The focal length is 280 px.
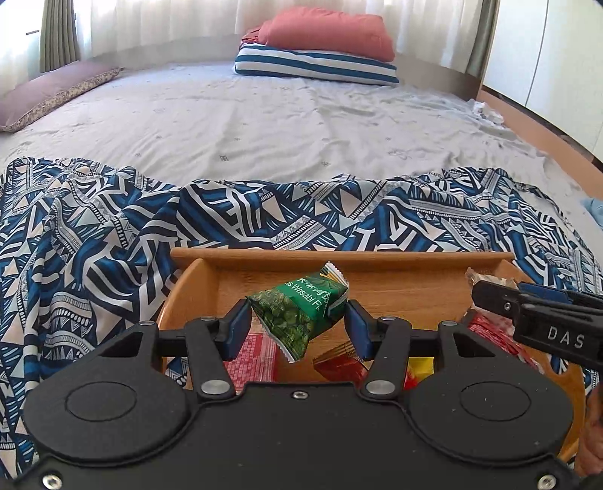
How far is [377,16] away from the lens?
3.006 feet

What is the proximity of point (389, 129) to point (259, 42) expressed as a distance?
0.680 metres

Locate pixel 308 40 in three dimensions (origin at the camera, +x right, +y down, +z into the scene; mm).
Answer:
(32, -739, 864)

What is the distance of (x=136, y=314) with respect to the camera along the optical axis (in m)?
0.184

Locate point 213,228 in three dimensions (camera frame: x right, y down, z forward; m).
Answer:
(-0.086, -0.009, 0.270)

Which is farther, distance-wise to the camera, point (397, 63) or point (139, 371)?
point (397, 63)

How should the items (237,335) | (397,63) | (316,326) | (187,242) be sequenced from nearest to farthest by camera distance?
(237,335)
(316,326)
(187,242)
(397,63)

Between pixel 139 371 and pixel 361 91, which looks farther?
pixel 361 91

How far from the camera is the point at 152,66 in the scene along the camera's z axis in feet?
3.520

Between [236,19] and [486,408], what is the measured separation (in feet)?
4.780

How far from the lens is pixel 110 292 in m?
0.187

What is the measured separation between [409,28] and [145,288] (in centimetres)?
155.2

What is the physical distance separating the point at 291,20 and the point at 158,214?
1.012 m

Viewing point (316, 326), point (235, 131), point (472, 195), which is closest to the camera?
point (316, 326)

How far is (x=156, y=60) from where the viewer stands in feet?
3.472

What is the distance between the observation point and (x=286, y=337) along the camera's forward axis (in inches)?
5.18

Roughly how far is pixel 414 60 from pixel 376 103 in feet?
2.570

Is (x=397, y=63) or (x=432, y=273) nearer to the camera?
(x=432, y=273)

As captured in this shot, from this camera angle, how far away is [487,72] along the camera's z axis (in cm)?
101.8

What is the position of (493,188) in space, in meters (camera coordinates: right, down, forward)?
(0.369, -0.094, 0.439)

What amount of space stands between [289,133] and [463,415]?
495mm

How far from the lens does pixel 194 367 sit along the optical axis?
0.221ft

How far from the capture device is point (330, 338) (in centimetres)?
19.6
